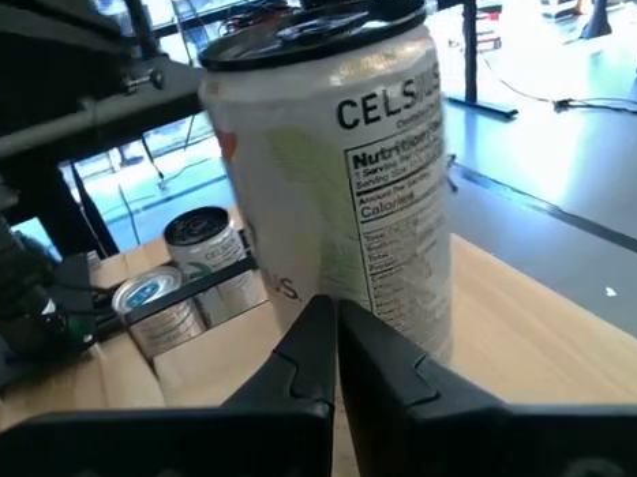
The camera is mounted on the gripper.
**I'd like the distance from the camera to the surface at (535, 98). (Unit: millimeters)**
Roughly 3005 mm from the viewpoint.

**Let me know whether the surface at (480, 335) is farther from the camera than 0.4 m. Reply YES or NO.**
NO

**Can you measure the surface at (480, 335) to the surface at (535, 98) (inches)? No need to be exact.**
Close to 128 in.

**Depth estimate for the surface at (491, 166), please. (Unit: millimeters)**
About 2412 mm.

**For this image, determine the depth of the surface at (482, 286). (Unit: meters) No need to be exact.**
Its depth is about 0.24 m.

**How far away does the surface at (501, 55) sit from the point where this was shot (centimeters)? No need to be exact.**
Roughly 373 cm from the viewpoint.

